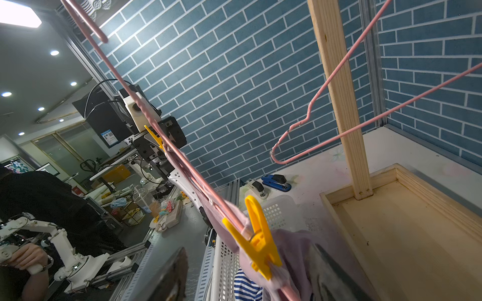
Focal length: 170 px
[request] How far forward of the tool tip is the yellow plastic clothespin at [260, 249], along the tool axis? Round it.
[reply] 1 centimeter
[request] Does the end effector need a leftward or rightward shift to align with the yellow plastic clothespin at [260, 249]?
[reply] right
